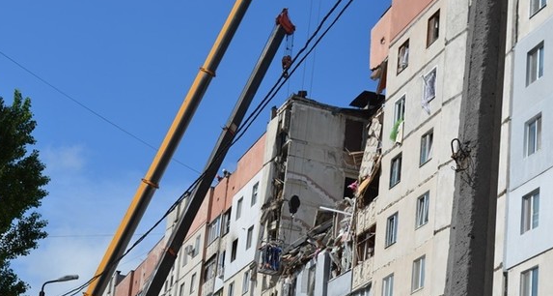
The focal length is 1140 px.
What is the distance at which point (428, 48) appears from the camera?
46.2m

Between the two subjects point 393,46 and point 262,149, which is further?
point 262,149

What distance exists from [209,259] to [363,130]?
16.3m

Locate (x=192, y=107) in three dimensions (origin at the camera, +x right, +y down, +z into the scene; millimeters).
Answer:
(-4009, -1912, 54316)

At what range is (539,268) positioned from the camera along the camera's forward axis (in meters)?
34.5

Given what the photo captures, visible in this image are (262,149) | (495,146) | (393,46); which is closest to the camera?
(495,146)

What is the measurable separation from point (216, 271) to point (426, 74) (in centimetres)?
2771

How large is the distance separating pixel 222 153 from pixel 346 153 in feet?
22.9

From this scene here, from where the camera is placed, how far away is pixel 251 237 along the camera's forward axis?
63694 millimetres

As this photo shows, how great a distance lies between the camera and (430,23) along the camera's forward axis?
152 feet

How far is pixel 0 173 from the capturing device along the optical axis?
31057 mm

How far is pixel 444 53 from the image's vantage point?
1750 inches

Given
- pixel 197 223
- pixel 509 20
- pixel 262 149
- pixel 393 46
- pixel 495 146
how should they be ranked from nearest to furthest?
pixel 495 146 → pixel 509 20 → pixel 393 46 → pixel 262 149 → pixel 197 223

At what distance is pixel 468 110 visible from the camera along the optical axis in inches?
459

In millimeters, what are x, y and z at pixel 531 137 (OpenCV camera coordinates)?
(8308, -330, 37083)

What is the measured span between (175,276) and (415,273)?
3919 cm

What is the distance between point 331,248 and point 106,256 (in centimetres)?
1034

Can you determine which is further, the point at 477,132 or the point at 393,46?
the point at 393,46

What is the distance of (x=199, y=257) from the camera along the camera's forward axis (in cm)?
7414

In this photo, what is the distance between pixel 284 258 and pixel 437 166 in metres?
17.3

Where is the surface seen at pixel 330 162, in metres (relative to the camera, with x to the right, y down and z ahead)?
(2.89, 0.80, 60.84)

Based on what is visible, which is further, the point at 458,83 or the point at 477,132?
the point at 458,83

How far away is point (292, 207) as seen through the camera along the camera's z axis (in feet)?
195
